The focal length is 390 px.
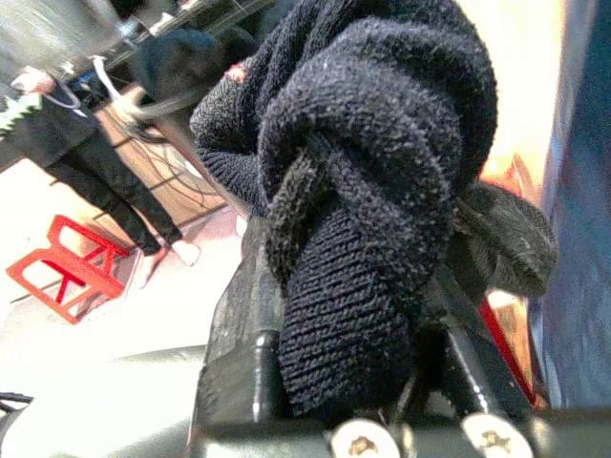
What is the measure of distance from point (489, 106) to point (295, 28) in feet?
0.117

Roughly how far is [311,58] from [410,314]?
43 millimetres

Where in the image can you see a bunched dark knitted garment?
(381, 143)

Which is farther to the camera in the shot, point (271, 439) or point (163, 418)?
point (163, 418)

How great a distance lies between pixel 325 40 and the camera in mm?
65

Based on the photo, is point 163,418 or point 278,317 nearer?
point 278,317

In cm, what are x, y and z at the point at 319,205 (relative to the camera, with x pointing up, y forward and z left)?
(0.3, 5.9, -0.2)

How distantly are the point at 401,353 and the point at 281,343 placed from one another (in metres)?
0.018

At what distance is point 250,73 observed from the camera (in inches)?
3.00

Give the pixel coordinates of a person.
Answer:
[86, 162]

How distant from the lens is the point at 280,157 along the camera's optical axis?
60 mm

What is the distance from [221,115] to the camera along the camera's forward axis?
0.080m

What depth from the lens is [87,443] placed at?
0.211 m

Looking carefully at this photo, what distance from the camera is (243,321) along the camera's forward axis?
63 millimetres

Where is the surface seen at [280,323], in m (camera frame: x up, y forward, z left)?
(-0.016, 0.061, 0.004)

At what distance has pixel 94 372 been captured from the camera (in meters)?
0.240

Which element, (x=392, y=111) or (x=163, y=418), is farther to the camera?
(x=163, y=418)

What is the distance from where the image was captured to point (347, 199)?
0.182ft

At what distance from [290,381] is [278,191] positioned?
2.9 centimetres
